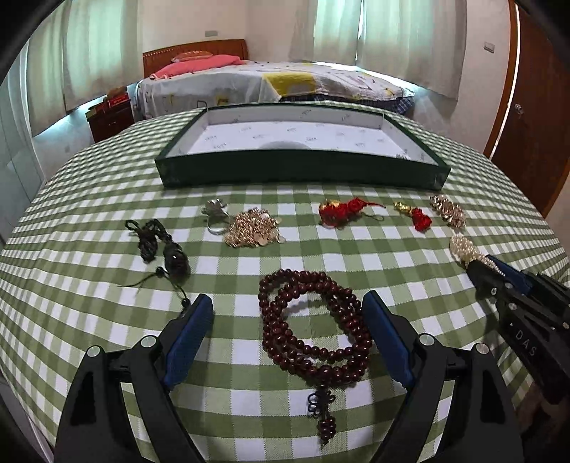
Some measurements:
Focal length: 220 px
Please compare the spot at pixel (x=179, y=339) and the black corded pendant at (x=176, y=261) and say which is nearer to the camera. spot at pixel (x=179, y=339)
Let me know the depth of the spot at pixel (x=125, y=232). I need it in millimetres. 159
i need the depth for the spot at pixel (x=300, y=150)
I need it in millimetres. 185
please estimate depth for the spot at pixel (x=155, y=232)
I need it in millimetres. 154
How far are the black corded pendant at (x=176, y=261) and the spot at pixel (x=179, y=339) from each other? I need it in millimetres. 67
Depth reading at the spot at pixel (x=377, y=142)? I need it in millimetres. 310
